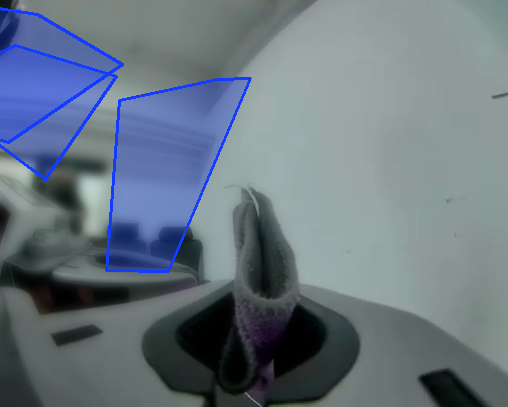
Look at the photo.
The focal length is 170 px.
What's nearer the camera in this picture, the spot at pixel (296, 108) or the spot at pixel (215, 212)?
the spot at pixel (296, 108)

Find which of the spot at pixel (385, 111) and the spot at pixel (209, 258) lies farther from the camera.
the spot at pixel (209, 258)

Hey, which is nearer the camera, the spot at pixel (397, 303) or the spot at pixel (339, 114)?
the spot at pixel (397, 303)

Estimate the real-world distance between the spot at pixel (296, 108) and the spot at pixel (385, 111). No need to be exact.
around 0.44 m

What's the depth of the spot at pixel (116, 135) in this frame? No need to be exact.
around 1.29 m

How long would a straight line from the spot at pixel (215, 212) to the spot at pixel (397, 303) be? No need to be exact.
around 1.30 m

